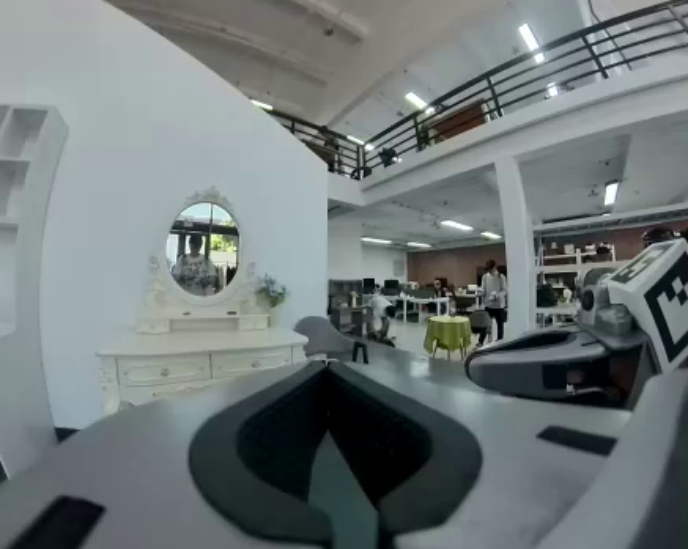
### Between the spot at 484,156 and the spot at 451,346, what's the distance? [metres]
2.50m.

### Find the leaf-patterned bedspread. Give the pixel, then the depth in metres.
Not in view.

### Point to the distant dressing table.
202,357

